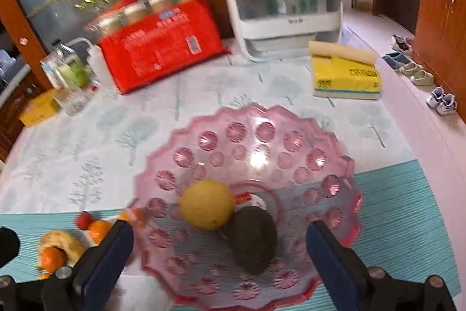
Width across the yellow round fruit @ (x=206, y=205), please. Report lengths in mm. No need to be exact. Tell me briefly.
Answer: roughly 62 millimeters
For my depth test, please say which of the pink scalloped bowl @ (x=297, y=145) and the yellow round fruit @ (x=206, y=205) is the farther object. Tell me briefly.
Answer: The pink scalloped bowl, it's more distant.
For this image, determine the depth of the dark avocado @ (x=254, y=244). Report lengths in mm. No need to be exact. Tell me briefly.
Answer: It's 234 millimeters away.
